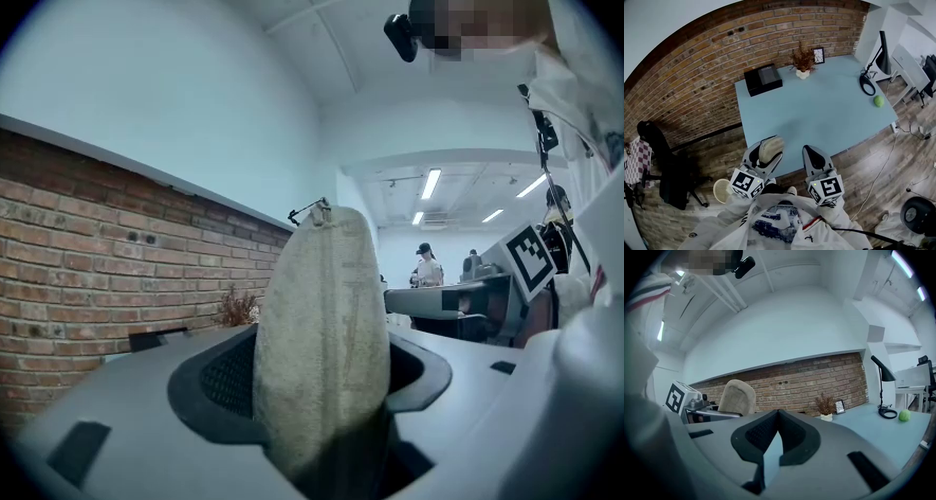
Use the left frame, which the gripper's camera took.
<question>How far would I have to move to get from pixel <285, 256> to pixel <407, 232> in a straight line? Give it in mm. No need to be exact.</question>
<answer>around 5345 millimetres</answer>
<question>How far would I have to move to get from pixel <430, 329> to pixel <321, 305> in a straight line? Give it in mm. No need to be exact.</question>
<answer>around 131 millimetres</answer>
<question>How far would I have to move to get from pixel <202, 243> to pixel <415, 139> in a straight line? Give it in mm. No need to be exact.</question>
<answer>around 1798 millimetres</answer>
